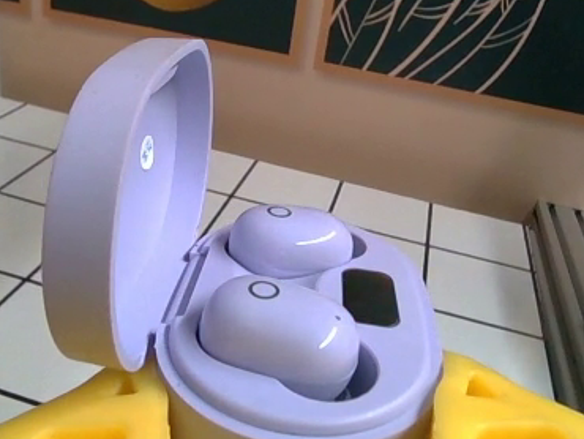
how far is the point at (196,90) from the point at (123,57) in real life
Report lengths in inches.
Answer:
It's about 1.3 inches.
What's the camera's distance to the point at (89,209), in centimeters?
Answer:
About 6.4 centimeters.
